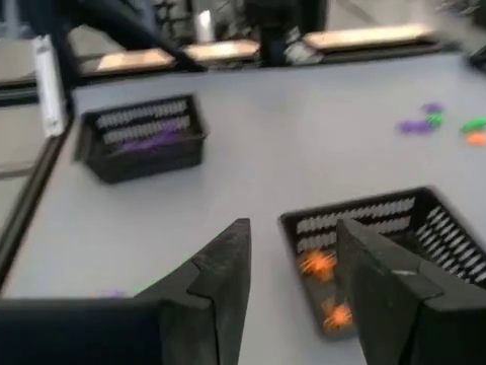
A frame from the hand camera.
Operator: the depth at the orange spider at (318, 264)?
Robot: Relative to the camera, the orange spider at (318, 264) sits at a depth of 311 mm.
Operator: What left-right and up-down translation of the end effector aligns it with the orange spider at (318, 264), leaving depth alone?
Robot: Before approaching the orange spider at (318, 264), the arm must first move 41 mm right and 128 mm down.
